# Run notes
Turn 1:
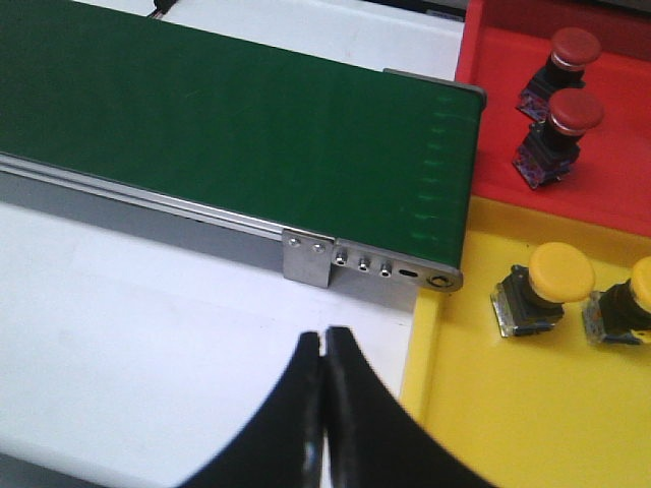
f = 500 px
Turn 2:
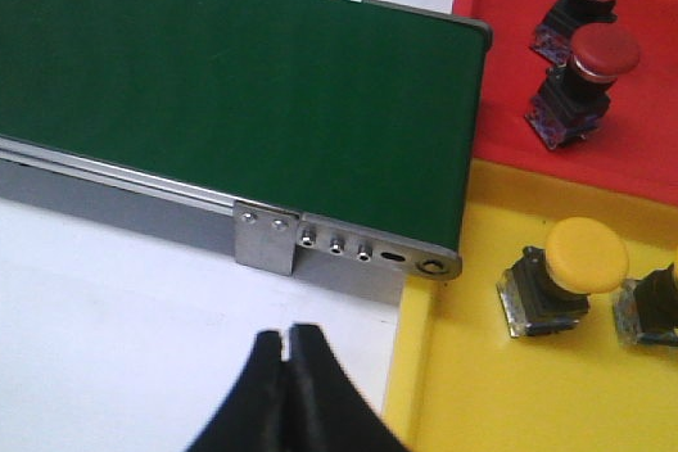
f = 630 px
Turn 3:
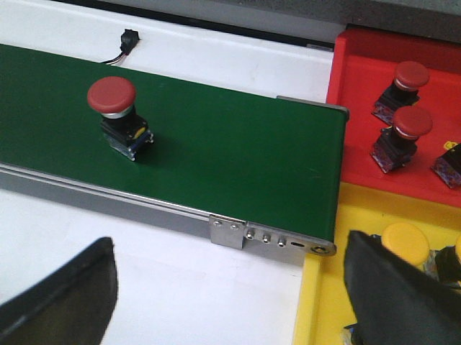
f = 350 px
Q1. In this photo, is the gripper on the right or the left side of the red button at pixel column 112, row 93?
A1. Right

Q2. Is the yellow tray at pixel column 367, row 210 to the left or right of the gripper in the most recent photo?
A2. Right

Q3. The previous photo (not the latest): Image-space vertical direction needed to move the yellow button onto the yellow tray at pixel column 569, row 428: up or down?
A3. Down

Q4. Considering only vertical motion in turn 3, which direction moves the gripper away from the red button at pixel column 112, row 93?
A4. Down

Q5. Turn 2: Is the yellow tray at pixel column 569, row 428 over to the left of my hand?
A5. No

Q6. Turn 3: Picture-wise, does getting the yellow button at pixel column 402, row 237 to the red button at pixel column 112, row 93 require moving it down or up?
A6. Up

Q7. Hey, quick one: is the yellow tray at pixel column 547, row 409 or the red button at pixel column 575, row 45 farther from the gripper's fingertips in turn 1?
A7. The red button

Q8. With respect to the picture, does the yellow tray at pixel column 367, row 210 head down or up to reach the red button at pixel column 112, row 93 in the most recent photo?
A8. Up

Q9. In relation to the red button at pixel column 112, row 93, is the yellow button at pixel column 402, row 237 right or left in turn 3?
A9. Right

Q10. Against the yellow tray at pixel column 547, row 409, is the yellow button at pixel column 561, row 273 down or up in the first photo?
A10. Up

